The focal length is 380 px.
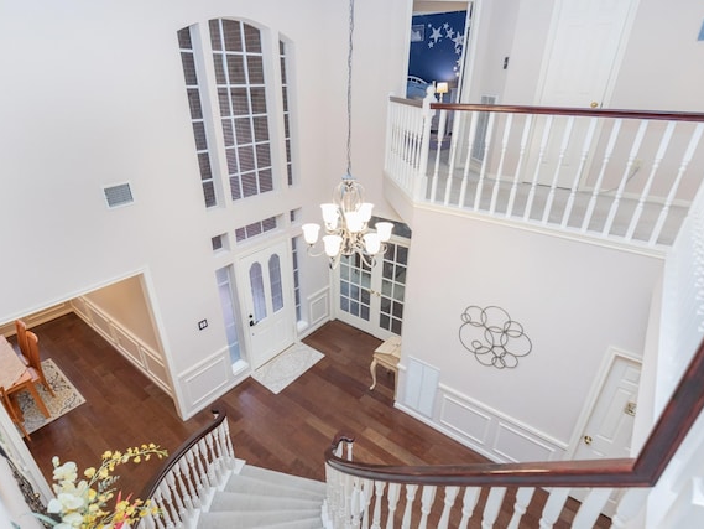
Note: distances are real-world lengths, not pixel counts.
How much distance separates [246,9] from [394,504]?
4.66 meters

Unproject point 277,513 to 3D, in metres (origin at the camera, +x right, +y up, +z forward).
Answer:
(-0.62, -2.05, 3.08)

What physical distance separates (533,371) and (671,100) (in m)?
2.92

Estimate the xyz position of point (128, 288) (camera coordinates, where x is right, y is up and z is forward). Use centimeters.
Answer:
(-278, -29, 459)

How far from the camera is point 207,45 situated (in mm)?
3748

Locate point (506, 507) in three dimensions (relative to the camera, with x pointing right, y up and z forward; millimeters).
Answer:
(1511, -2377, 3733)

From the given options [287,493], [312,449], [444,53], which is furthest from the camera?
[444,53]

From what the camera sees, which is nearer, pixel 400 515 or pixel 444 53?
pixel 400 515

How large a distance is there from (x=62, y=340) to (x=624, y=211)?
8035 mm

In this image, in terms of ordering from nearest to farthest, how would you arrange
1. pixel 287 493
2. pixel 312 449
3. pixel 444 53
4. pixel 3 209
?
pixel 3 209, pixel 287 493, pixel 312 449, pixel 444 53

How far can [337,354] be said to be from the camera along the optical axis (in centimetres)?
605

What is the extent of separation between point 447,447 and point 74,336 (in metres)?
6.12

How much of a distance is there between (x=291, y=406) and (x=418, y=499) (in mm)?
2021

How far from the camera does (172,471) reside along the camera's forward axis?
2.78 metres

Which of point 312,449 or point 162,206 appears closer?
point 162,206

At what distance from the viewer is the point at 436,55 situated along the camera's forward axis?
8393 mm

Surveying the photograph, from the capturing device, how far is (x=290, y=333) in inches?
242

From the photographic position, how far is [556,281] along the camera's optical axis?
10.9 feet

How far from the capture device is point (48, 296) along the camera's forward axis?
321 cm

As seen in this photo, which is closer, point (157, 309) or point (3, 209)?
point (3, 209)

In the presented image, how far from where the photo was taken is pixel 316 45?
4871 millimetres

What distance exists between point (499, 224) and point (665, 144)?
123 cm

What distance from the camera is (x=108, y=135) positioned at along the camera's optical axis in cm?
322
